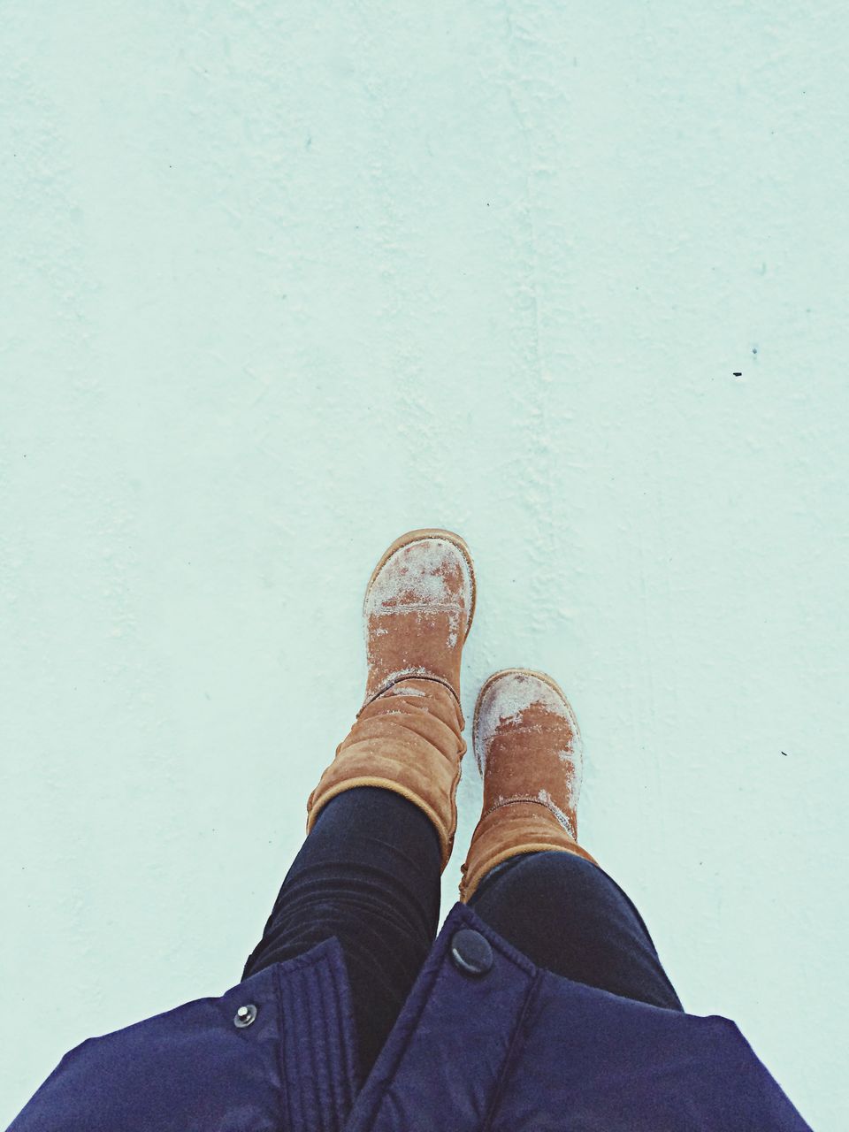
[INFO] estimated width of the black legging @ x=402, y=913: 13.0 in
[INFO] depth reading for the black legging @ x=402, y=913: 29.0 in
